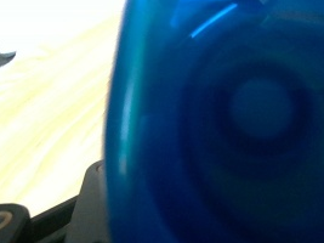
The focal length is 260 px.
1. What distance separates the spot at <80, 90> from the camera, in centimetres? Tell me briefly.
28.9 cm or so.
2. distance camera the spot at <22, 10>
I need it in centimetres. Tell me briefly.
Roughly 133.9 cm from the viewpoint.
3. Less than 20 cm from the camera: is that where the spot at <33, 204> is?
no
4. Depth reading at the spot at <78, 107>, in centimetres? Tell me briefly.
28.0 cm or so.
